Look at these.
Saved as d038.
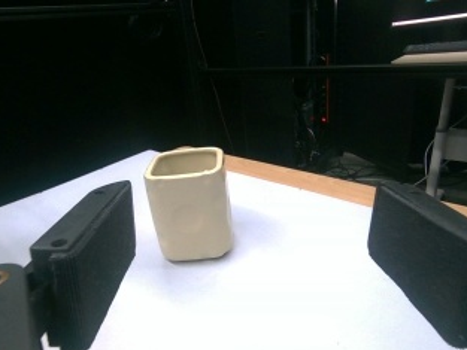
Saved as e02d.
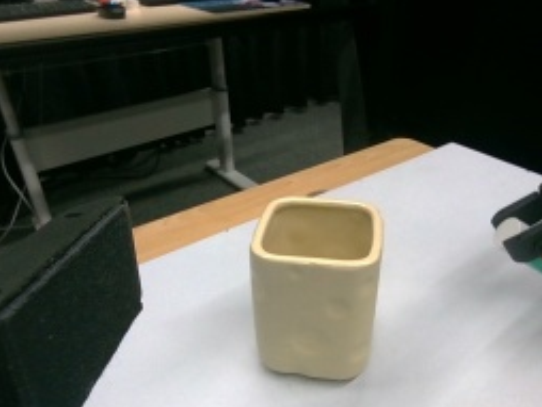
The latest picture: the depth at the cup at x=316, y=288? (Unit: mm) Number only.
284
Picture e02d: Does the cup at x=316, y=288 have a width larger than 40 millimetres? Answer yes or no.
yes
